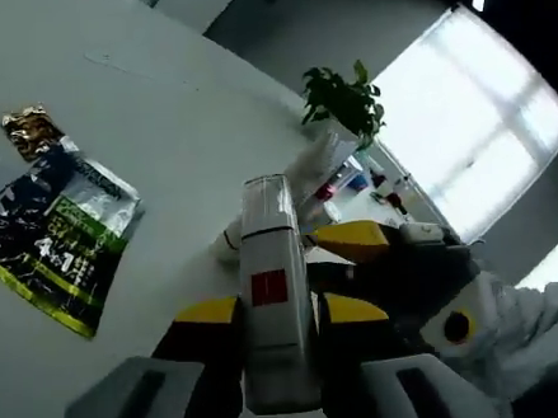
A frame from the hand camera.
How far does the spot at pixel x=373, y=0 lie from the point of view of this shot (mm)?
2087 mm.
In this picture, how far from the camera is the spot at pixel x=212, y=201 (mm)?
342 mm.
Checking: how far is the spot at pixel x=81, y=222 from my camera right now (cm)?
18.1 cm.
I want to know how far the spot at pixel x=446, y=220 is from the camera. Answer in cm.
205.1 cm.
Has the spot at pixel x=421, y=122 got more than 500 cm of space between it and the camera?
Nope.
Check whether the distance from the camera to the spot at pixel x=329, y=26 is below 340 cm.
Yep.
